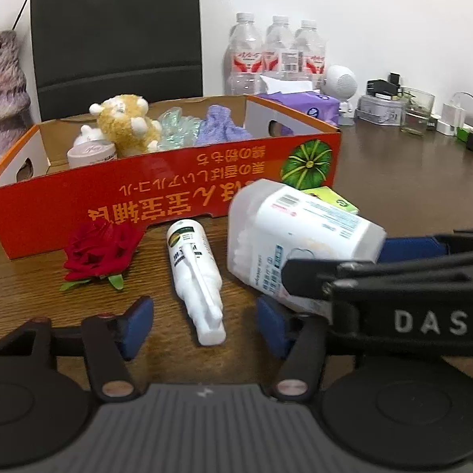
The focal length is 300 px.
False or true: from the camera, it is false that the plush toy is left of the white spray bottle @ <196, 280>? False.
Which of the plush toy or the white spray bottle @ <196, 280> does not have the other one to its left, from the camera's view? The plush toy.
If you spun the picture half a turn, which of the plush toy or the white spray bottle @ <196, 280> would sit lower in the frame? The plush toy.
In standard image coordinates, where y grows downward, which of the plush toy or the white spray bottle @ <196, 280> has the larger y value? The white spray bottle.
If a function returns true when its first argument is farther from the camera, does `check(the white spray bottle @ <196, 280>, the plush toy)` return true? No.
